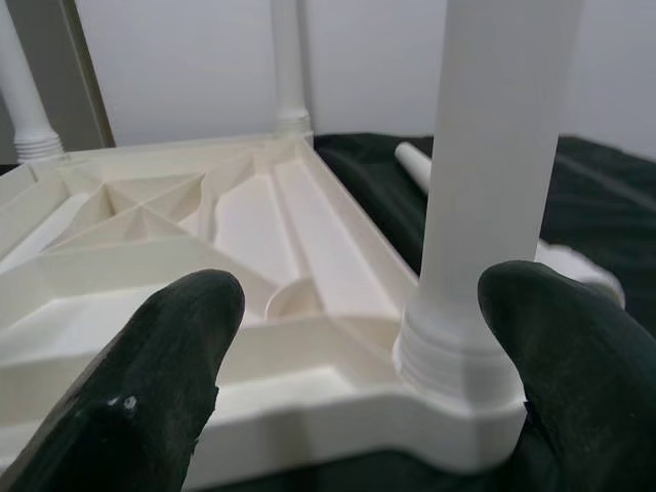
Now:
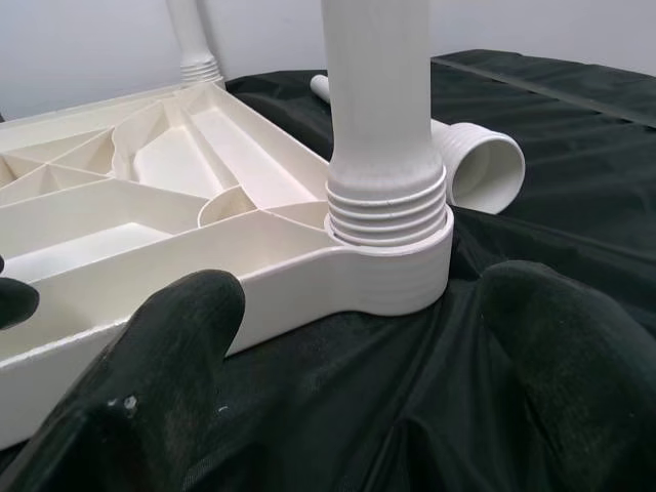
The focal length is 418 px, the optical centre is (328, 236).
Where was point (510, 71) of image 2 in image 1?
[611, 169]
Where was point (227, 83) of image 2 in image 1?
[315, 138]
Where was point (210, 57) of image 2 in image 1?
[304, 113]
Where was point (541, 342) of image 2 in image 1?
on the gripper
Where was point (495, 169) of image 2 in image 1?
hidden
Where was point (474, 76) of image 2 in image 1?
[568, 169]
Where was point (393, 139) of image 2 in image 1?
hidden
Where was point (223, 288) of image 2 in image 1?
on the gripper
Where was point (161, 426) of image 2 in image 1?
on the gripper
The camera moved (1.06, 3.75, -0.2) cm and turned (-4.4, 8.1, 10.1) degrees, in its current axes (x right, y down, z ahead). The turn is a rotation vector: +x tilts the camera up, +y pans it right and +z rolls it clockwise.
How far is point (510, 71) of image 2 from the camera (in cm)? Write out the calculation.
Same point in image 1: (611, 169)
Lens distortion: small
With the camera's turn undone = (611, 169) rotated by (4.4, -8.1, -10.1) degrees = (519, 101)
Shift in y = 101 - 71 = 30 px
Pixels from centre = 101 - 236 = -135 px
Depth = (focal length * move down - pixels from centre * move ahead) / shift = (418 * 3.75 - (-135) * (-0.2)) / 30 = (1567.5 - 27) / 30 = 1540.5 / 30 = 51.4 cm
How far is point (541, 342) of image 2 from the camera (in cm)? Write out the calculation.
Same point in image 1: it moves with the camera, so can't triangulate
Depth by eye: about 7.7 cm
